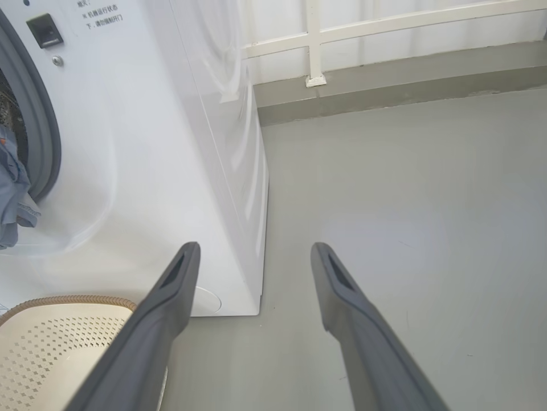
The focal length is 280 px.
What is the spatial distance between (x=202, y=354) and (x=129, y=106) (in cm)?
39.3

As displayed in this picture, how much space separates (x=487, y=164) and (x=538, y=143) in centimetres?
15.9

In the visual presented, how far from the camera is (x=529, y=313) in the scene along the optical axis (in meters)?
0.424

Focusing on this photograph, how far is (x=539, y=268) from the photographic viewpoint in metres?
0.475

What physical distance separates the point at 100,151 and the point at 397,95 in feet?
3.183

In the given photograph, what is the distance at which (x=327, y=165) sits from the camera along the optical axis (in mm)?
792

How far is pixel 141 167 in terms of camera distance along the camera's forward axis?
0.259 meters

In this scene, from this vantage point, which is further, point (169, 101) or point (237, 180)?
point (237, 180)

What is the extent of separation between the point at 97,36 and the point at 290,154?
699 millimetres

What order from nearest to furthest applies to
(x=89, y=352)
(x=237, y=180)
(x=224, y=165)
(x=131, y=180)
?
(x=131, y=180)
(x=224, y=165)
(x=237, y=180)
(x=89, y=352)

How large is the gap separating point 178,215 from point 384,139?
0.722 meters

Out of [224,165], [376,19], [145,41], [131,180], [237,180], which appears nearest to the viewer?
[145,41]

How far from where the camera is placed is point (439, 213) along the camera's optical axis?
59.8 cm

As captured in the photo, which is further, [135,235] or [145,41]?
[135,235]

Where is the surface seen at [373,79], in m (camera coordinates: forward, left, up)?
(0.998, -0.345, 0.437)

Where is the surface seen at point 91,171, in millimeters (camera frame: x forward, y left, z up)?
(283, 198, 37)

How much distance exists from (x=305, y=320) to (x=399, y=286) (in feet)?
0.554

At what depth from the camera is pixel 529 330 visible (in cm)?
40.8

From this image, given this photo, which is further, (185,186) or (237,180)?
(237,180)

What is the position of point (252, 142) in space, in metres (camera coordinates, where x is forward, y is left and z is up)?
(0.528, 0.041, 0.119)

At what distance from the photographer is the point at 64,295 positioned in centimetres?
43.1

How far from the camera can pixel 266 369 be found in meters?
0.413

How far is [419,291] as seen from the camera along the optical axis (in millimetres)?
476
